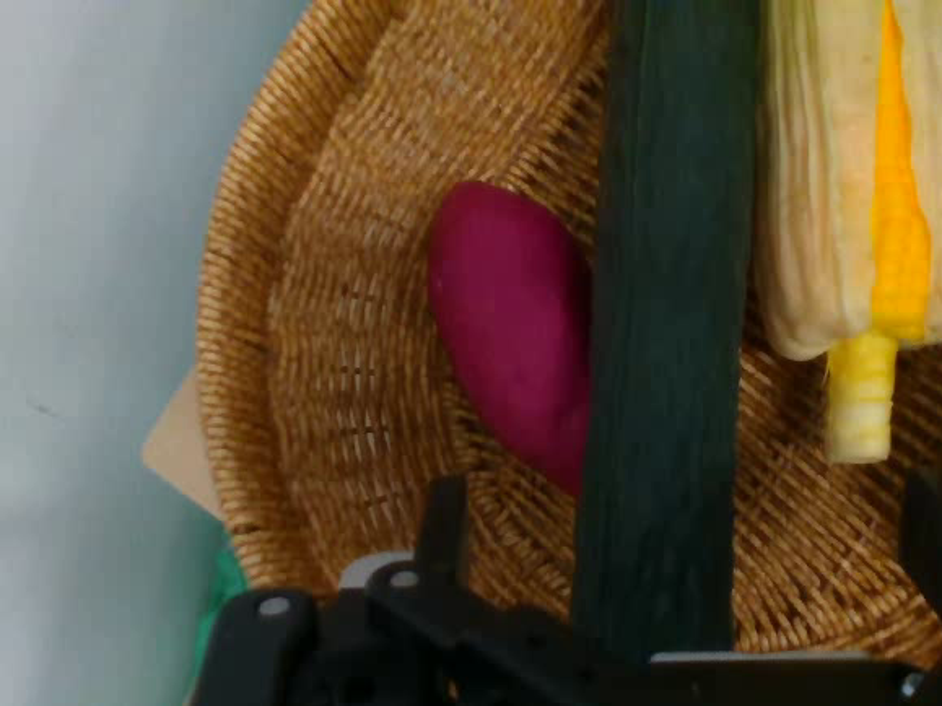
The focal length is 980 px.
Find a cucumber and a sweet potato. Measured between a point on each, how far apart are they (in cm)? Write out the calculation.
Cucumber: at (667, 376), depth ≈ 22.4 cm
Sweet potato: at (513, 350), depth ≈ 25.4 cm
Gap in the image plane ≈ 3.6 cm
Depth gap = 25.4 − 22.4 = 3.0 cm
Total distance = √(gap in the image plane² + depth gap²) = √(3.6² + 3.0²) = 4.7 cm
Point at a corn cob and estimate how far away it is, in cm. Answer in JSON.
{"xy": [872, 212], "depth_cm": 23.7}
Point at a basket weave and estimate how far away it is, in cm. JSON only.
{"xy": [326, 357], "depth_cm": 29.0}
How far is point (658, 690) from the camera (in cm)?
10.4
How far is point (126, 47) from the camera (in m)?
0.448
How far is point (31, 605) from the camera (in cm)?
46.7
